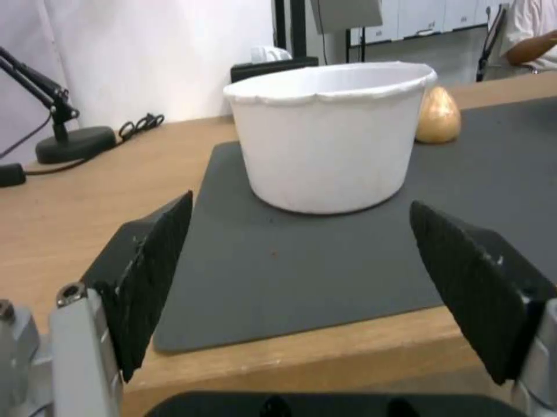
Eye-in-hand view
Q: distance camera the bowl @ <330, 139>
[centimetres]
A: 25.6 cm
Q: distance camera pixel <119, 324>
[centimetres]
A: 7.7 cm
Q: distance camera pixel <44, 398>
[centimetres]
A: 7.3 cm
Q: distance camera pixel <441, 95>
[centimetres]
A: 41.3 cm
